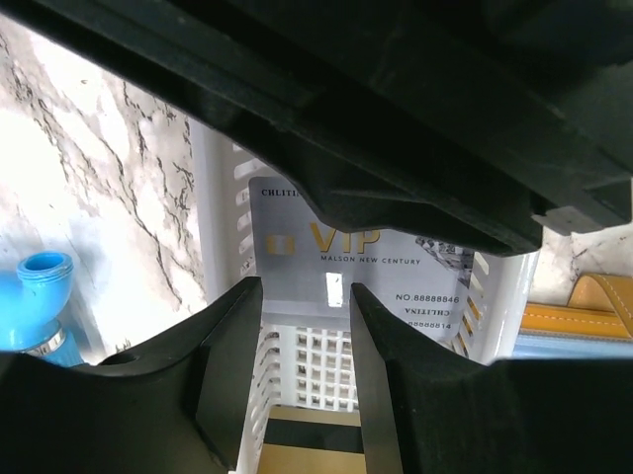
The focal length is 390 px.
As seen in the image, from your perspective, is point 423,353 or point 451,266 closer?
point 423,353

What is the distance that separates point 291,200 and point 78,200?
0.366 feet

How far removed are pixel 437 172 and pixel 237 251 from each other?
9.8 cm

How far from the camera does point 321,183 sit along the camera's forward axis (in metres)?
0.103

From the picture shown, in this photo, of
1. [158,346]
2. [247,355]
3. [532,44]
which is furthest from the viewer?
[247,355]

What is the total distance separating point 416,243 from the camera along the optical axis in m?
0.154

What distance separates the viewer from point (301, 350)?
19.6cm

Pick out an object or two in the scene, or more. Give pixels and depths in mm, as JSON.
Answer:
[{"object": "silvery-white card", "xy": [386, 252], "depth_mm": 155}]

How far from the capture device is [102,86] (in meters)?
0.161

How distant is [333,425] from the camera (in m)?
0.197

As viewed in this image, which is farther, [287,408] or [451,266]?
[287,408]

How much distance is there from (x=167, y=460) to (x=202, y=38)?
2.59 inches

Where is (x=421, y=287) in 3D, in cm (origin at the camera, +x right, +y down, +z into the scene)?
(4.2, 1.9, 15.8)

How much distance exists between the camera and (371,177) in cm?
8.6

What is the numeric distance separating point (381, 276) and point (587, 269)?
0.085 meters

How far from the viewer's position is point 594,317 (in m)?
0.158

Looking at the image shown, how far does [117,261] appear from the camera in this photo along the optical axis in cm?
19.5

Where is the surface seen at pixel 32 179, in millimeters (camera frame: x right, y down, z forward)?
(-138, -30, 185)
